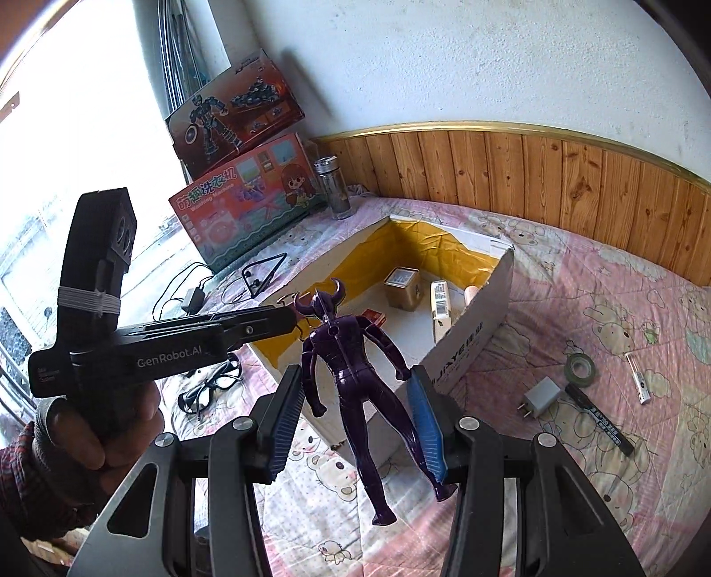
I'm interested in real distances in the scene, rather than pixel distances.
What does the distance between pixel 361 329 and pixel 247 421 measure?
6.3 centimetres

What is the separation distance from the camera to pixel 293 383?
0.100 meters

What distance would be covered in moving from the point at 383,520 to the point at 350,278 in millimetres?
342

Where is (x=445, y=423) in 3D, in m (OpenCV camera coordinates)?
(0.028, 0.039, 0.075)

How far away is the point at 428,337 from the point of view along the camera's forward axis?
355 millimetres

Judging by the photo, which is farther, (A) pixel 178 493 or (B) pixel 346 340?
(B) pixel 346 340

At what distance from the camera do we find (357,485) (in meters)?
0.249

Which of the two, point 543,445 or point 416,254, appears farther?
point 416,254

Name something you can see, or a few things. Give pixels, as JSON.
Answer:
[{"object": "tape roll", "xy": [580, 369]}, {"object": "pink quilt", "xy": [622, 311]}]

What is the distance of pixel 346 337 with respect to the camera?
11.6 cm

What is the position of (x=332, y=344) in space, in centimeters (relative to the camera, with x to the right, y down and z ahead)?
(-1.0, 2.1, 11.6)

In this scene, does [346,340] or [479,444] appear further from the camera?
[346,340]

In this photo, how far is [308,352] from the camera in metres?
0.117

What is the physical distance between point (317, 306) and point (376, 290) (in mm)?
321

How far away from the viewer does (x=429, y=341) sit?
349mm

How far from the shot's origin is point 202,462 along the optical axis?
59 millimetres

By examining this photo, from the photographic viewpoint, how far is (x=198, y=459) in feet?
0.192

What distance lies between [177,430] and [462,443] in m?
0.474
